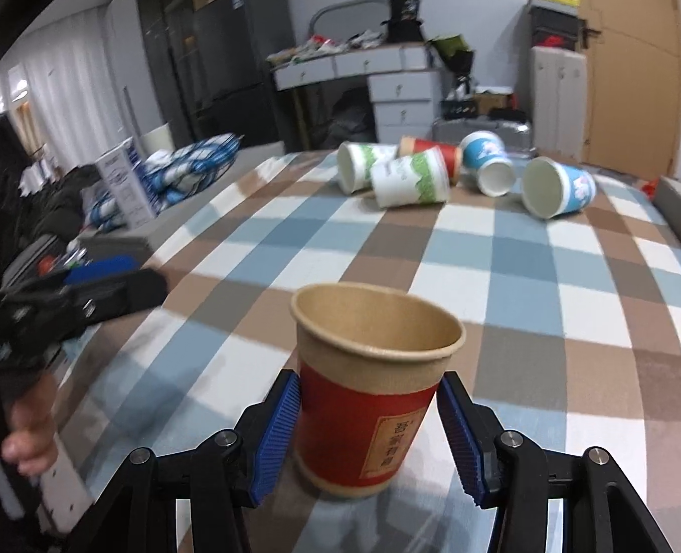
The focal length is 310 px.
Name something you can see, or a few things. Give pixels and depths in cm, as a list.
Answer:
- checked tablecloth (537, 270): 23.2 cm

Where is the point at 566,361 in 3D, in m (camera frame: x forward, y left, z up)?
(0.160, -0.150, -0.055)

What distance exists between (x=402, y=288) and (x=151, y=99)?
10.282 feet

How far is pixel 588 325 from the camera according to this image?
176 mm

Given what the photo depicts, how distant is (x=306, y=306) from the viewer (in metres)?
0.125

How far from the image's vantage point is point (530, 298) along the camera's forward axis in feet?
0.690

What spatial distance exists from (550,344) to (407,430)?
0.454 ft

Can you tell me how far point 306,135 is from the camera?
1.965 m

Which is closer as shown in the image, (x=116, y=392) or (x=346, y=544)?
(x=346, y=544)

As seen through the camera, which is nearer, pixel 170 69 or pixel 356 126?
pixel 356 126

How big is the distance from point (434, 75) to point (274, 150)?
1299 mm

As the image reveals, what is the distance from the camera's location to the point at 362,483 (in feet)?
0.364

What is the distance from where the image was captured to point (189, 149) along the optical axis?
0.523 m

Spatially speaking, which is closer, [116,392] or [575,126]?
[116,392]

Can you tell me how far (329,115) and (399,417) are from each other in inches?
90.98

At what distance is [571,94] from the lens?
3.186ft

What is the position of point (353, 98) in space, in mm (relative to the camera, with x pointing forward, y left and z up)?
(1825, -59, 1192)

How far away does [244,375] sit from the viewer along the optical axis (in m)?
0.207
